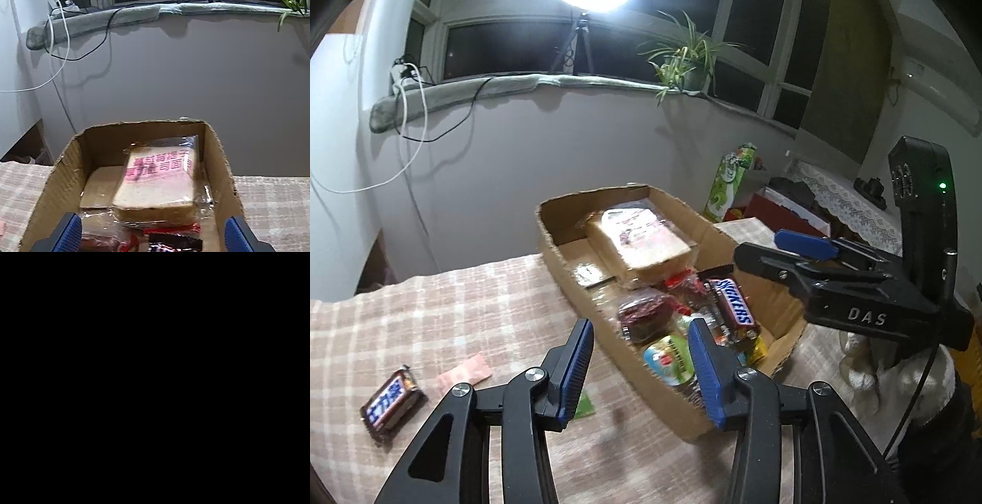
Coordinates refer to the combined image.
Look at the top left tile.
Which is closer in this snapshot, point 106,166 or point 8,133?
point 106,166

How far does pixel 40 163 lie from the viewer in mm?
810

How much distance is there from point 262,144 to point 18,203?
64.7cm

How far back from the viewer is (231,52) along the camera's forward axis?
56.9 cm

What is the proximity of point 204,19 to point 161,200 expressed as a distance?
1.581ft

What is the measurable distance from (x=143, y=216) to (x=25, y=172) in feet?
0.735

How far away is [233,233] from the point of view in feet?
0.317

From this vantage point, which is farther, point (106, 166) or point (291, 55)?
point (291, 55)

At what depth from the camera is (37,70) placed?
697 millimetres

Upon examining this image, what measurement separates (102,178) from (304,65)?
1.864 feet

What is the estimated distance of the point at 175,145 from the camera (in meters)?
0.274

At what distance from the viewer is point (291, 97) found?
0.586 meters

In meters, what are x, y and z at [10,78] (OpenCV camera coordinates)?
(-0.435, -0.157, 0.631)

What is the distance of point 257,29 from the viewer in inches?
20.66

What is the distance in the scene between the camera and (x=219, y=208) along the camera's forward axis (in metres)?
0.220

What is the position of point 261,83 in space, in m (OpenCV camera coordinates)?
(0.279, -0.118, 0.589)

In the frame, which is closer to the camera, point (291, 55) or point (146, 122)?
point (146, 122)

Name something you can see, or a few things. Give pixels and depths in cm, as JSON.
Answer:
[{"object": "open cardboard box", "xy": [228, 182], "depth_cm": 20.2}, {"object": "wrapped bread slice", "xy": [157, 189], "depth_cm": 22.4}]
